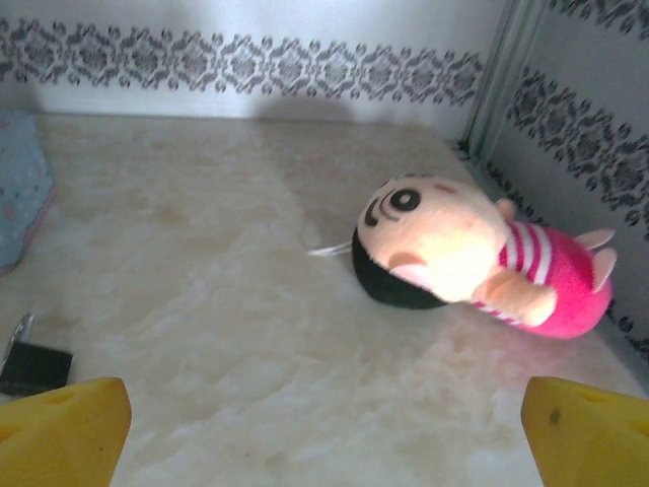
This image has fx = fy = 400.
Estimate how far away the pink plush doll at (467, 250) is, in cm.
25.8
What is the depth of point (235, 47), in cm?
49.1
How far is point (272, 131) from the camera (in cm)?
52.3
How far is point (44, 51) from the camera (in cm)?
46.9
